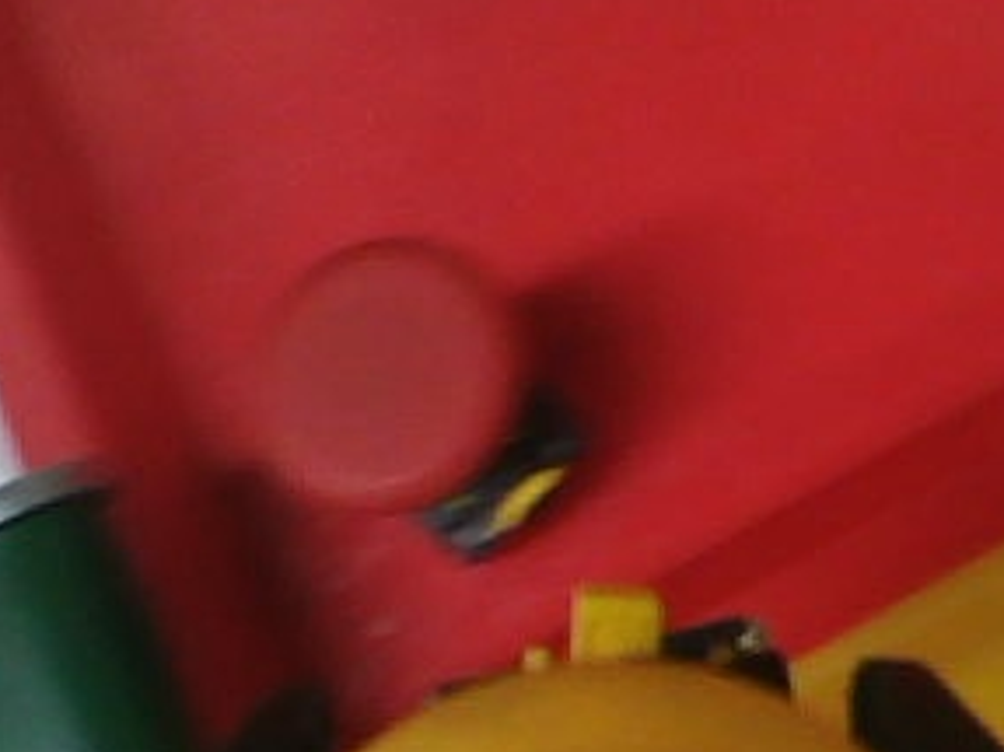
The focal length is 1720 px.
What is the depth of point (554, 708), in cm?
8.7
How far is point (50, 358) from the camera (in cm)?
28.9
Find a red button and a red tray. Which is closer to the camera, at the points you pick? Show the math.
Red button: at (393, 379), depth ≈ 23.4 cm
Red tray: at (967, 5), depth ≈ 32.0 cm
Depths: 23.4 < 32.0
Closer to the camera: red button
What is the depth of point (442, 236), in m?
0.319
